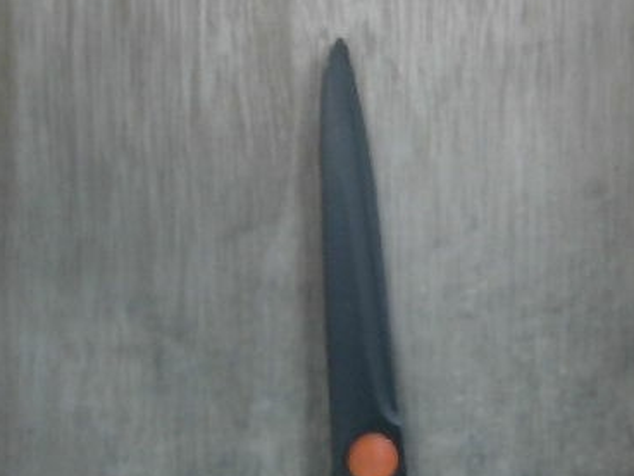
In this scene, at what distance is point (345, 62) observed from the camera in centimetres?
15.7

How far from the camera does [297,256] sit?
0.16 metres

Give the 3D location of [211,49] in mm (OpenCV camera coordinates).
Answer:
(-20, -35, 155)

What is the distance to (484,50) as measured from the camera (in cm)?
16.4

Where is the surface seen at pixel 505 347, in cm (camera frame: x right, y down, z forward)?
(4.0, 2.3, 16.6)

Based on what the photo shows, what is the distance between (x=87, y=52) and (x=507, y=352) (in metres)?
0.10

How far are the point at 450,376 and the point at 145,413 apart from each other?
0.204ft

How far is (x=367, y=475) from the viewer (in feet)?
0.50

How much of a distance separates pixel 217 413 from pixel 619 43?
4.41 inches

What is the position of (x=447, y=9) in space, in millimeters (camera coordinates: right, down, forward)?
(26, -45, 163)

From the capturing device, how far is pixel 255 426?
15.7 centimetres

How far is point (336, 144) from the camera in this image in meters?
0.16

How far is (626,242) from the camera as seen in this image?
0.17 meters

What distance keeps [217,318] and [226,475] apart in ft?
0.10

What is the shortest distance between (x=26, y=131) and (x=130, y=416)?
0.06 metres

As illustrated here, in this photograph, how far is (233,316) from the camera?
0.512 feet

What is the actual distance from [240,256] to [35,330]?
0.04 meters

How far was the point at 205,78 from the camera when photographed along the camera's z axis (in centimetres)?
15.5
